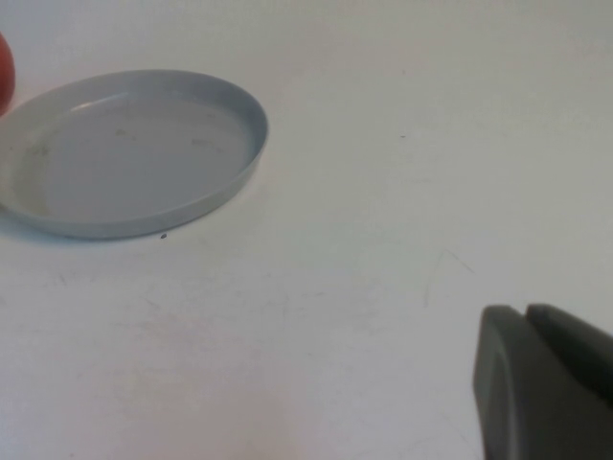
How far does the point at [455, 280] lie from the point of view of this shot, in millimetres?
approximately 311 mm

how far away is the point at [481, 131] from the camera in this shot
Give it in millimetres.
approximately 423 mm

distance camera the point at [533, 347]
Give it in millimetres.
approximately 97 mm

Can you tell how far the point at [384, 160] is from the camera, in millimetres?
approximately 397 mm

Is the point at [557, 246] in excess of 180 mm from the lens? (Y/N)
Y

